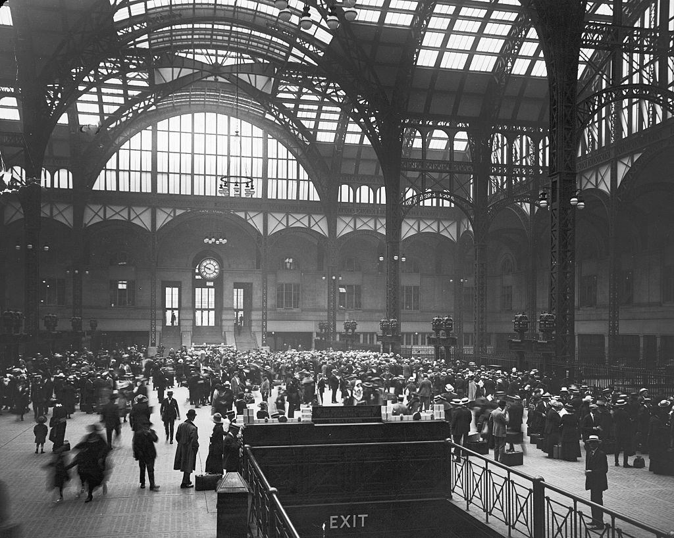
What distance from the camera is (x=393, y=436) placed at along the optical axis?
44.6ft

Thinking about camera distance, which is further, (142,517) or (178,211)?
(178,211)

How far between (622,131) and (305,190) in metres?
26.7

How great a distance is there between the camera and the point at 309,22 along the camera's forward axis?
20.9m

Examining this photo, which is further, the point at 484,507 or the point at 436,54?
the point at 436,54

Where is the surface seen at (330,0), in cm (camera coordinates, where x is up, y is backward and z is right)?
(1228, -2944, -32)

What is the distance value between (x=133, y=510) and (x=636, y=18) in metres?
32.8

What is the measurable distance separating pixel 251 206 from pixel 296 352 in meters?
16.2

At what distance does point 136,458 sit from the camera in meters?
12.8

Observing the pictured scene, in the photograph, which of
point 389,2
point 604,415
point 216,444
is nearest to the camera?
point 216,444

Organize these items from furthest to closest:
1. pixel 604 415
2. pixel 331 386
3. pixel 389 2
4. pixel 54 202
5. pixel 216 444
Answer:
pixel 54 202
pixel 389 2
pixel 331 386
pixel 604 415
pixel 216 444

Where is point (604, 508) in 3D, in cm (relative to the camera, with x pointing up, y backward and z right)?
(-289, -773, 322)

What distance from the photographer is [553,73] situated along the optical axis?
22359 millimetres

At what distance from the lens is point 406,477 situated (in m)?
13.3

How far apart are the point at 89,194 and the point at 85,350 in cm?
1461

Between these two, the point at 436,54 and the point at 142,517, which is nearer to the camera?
the point at 142,517

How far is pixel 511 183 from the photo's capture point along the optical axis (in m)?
41.4

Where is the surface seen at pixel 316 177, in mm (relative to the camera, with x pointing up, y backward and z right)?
(7513, -52969, -1709)

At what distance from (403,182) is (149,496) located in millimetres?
43259

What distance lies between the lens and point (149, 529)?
1052cm

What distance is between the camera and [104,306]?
50.8 meters

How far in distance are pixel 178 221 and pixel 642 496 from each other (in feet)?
143

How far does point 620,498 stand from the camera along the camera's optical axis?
1233 centimetres
